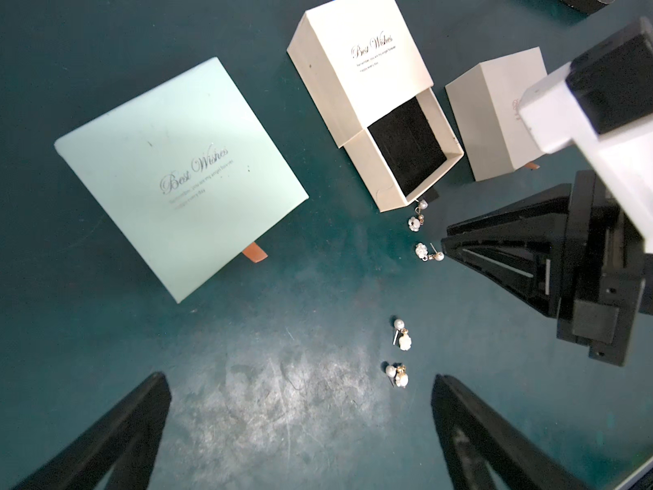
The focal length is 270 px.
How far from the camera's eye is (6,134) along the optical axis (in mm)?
127

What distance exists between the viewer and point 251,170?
5.82 inches

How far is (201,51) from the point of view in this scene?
17.3 centimetres

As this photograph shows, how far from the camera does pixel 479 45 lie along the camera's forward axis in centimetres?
29.5

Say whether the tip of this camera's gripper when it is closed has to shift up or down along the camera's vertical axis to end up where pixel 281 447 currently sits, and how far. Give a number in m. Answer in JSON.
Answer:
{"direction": "down", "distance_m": 0.079}

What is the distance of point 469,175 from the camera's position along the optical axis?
0.279 m

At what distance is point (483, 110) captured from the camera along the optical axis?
0.252 metres

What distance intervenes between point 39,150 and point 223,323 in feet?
0.443

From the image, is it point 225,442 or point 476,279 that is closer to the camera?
point 225,442

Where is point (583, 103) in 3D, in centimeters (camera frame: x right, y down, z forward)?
(9.8, -5.1, 11.3)

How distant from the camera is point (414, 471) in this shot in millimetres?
232

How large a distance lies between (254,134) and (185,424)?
166 mm

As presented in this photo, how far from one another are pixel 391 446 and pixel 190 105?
0.263m

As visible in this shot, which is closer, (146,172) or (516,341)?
(146,172)

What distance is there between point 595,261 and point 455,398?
0.139m

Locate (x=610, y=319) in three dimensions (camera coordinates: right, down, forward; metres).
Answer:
(0.142, 0.035, 0.152)

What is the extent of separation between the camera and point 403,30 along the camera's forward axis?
20.3cm

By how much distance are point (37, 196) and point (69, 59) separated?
0.247ft

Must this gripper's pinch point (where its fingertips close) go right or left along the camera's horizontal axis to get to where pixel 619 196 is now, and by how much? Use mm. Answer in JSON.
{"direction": "right", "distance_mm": 124}

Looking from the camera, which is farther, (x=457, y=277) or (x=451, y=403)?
(x=457, y=277)

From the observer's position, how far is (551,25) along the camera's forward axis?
355 millimetres

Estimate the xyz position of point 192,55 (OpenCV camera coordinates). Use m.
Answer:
(-0.088, -0.117, 0.170)

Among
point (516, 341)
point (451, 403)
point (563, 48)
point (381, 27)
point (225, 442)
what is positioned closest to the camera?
point (451, 403)

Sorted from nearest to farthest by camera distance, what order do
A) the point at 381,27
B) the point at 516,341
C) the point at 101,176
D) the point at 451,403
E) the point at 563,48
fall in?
the point at 451,403 → the point at 101,176 → the point at 381,27 → the point at 516,341 → the point at 563,48

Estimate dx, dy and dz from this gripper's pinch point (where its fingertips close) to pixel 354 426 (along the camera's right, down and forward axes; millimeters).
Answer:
(28, 78, 113)

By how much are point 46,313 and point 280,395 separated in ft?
0.465

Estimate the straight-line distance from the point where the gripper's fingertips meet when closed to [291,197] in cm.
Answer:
9.8
